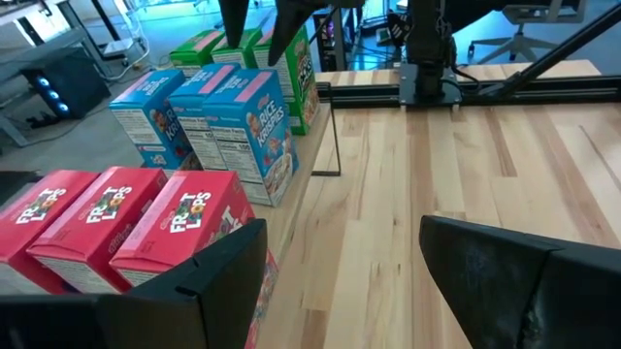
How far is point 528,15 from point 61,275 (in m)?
2.716

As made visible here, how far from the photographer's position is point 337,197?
533mm

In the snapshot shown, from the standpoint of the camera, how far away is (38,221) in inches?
7.32

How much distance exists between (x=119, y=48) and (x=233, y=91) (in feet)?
13.915

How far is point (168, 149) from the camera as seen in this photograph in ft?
1.066

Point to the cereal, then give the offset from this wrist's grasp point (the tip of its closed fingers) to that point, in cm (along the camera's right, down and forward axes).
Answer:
[234,122], offset (-7.8, -6.6, 15.9)

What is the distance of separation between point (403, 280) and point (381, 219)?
4.11 inches

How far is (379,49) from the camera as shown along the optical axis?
9.235ft

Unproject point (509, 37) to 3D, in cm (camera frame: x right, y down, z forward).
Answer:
(151.5, -108.4, 239.7)

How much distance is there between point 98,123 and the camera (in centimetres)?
271.3

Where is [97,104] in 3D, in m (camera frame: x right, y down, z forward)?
(-2.065, -0.704, 2.976)

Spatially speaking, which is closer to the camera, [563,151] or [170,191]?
[170,191]

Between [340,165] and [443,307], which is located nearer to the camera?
[443,307]

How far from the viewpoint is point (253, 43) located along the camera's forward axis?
0.372 meters

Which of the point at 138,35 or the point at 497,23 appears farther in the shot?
the point at 138,35

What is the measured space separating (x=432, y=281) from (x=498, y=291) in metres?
0.367

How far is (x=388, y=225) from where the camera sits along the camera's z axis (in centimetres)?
47.4

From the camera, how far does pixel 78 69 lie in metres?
2.772
